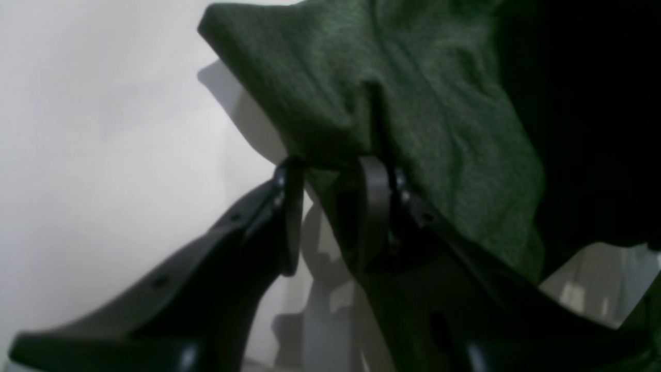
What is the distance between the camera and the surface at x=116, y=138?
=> About 4.4 in.
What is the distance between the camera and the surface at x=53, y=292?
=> About 4.1 in.
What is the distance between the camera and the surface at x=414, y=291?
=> About 3.3 in.
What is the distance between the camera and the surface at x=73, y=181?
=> About 4.2 in.
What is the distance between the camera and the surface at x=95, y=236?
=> About 4.3 in.
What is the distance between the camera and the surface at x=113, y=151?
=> About 4.4 in.
